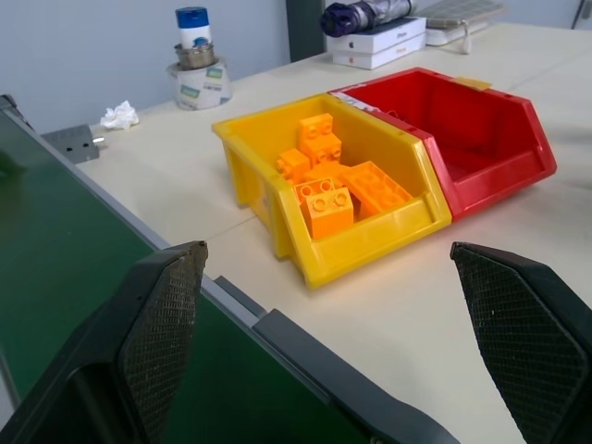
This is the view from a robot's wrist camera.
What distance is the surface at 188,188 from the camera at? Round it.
15 inches.

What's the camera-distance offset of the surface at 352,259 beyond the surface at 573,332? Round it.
7 inches.

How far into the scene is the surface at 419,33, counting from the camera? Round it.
28 inches.

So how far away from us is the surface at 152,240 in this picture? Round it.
8 inches.

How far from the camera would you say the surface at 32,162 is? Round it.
12 inches.

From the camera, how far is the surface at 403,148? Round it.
11 inches.

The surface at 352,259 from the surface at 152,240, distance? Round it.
5 inches.

